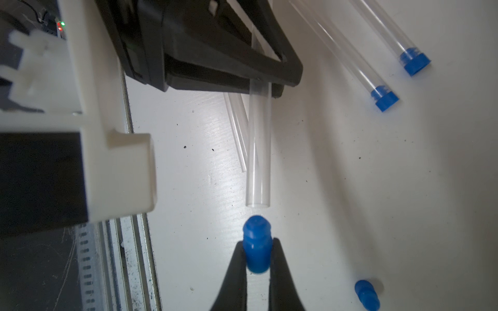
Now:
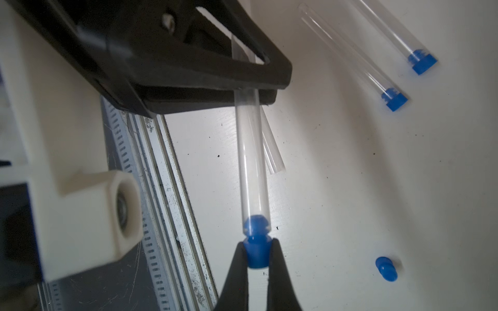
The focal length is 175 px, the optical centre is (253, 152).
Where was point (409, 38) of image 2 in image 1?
[402, 37]
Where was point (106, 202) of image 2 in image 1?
moved
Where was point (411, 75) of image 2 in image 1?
[403, 76]
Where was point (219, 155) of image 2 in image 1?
[185, 146]
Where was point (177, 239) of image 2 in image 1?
[121, 244]
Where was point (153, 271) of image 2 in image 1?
[84, 286]
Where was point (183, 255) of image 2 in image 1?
[126, 267]
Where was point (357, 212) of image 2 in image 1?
[337, 225]
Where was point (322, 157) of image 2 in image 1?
[303, 157]
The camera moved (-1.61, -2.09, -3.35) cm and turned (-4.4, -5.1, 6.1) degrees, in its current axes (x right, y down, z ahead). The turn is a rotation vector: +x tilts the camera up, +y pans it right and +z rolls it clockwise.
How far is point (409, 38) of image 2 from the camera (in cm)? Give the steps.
Match in image 1: (402, 37)
Lens distortion: small, but non-square pixels can throw off triangulation
Depth by eye ≈ 17.8 cm
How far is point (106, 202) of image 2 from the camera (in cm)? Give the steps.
Match in image 1: it moved, so can't triangulate
Depth by eye ≈ 6.0 cm
